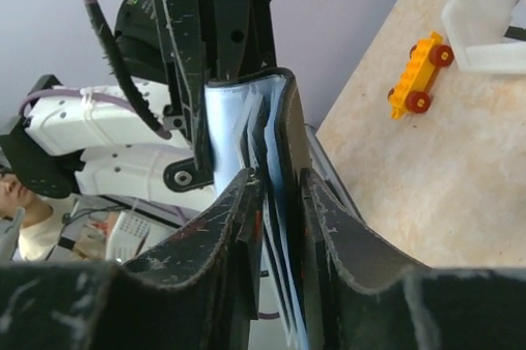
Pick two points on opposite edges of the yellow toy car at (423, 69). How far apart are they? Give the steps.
Physical size ≈ 11.5 cm
Edges: (398, 118), (441, 37)
Size in the image = √((441 - 398)² + (118 - 37)²) = 92 px
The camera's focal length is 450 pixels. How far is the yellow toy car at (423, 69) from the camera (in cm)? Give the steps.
Distance from the camera = focal length · physical size / size in the image = 450 · 11.5 / 92 = 56.2 cm
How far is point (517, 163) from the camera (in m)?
0.395
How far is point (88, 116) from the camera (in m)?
0.446
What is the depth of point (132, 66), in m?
0.364
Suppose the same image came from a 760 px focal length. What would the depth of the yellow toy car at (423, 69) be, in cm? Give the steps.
Distance from the camera = focal length · physical size / size in the image = 760 · 11.5 / 92 = 95.0 cm
